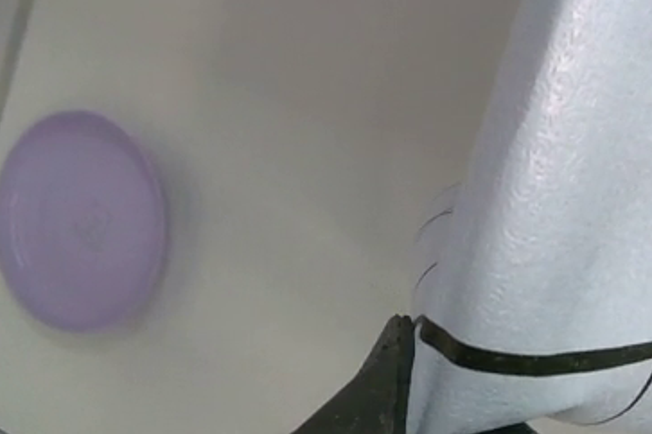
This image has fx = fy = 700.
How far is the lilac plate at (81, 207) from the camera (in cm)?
63.6
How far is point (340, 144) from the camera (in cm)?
55.8
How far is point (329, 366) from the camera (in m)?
0.565
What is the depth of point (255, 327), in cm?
58.8
